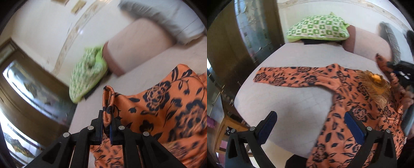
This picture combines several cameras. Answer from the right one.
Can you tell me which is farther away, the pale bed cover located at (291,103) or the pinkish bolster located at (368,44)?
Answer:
the pinkish bolster
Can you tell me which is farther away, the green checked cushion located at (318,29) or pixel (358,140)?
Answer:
the green checked cushion located at (318,29)
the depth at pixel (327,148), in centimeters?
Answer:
15.2 centimeters
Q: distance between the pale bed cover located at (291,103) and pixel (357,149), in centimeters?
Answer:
24.4 centimeters
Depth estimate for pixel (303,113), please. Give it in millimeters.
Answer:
230 millimeters
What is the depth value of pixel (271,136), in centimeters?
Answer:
18.8 centimeters
